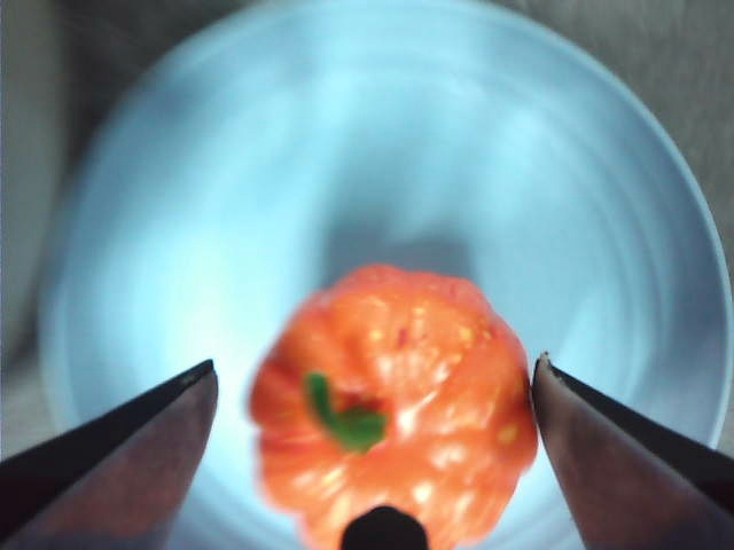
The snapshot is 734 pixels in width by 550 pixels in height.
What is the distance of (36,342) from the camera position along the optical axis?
0.627 ft

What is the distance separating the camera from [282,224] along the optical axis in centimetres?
17.8

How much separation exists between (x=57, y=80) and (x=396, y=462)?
0.138 metres

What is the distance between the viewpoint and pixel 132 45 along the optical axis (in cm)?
17.7

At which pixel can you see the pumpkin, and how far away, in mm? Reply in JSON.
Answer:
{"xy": [396, 413], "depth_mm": 124}

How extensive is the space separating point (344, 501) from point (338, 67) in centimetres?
12.5

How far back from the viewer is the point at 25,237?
140 millimetres

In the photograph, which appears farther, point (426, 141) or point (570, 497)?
point (426, 141)

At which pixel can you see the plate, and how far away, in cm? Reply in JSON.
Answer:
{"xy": [379, 173], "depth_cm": 17.4}

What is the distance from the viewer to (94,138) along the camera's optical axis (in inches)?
6.89

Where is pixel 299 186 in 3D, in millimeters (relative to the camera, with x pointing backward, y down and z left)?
(-176, -30, 26)

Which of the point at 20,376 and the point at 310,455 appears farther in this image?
the point at 20,376

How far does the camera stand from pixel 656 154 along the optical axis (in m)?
0.148

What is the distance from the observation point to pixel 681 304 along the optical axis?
0.158m

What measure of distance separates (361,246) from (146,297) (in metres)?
0.076

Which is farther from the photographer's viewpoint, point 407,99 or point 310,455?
point 407,99

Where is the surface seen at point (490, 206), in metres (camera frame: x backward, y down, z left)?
(-0.172, -0.022, -0.038)

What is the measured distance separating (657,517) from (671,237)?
96 mm

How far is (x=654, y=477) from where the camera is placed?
86mm
